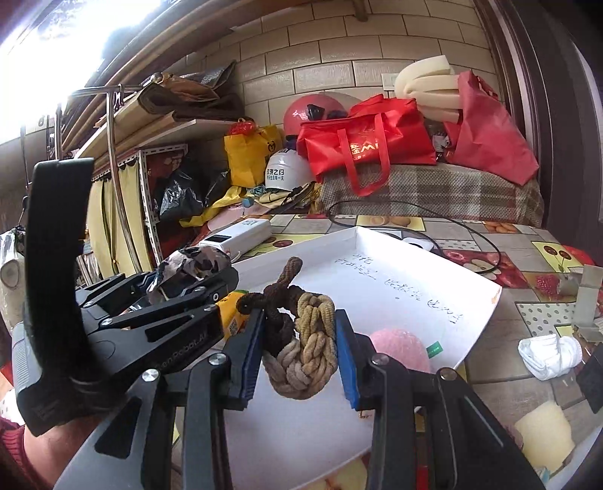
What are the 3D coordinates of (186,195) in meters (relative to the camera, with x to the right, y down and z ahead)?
(-0.465, -0.251, 0.861)

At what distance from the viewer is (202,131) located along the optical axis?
81.8 cm

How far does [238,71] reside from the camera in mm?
889

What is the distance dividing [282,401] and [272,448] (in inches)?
1.64

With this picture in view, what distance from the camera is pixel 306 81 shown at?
0.828 meters

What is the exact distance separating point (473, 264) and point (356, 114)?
0.550 m

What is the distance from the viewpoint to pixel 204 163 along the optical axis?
1130 mm

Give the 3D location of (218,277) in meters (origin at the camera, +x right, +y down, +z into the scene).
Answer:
(-0.057, 0.015, 0.158)

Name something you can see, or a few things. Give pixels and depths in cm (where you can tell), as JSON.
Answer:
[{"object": "pink soft ball", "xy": [400, 349], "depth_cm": 13.9}, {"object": "yellow sponge", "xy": [547, 434]}]

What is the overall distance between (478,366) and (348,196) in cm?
59.1

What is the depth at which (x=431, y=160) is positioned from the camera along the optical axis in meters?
0.561

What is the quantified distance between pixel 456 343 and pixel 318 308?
0.165 meters

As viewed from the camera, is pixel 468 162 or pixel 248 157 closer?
pixel 468 162

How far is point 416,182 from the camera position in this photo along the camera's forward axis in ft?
1.877

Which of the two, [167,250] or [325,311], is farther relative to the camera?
[167,250]

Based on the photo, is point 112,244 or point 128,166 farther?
point 112,244

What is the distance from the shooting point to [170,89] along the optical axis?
59.5cm

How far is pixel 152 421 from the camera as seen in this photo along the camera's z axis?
0.045 m
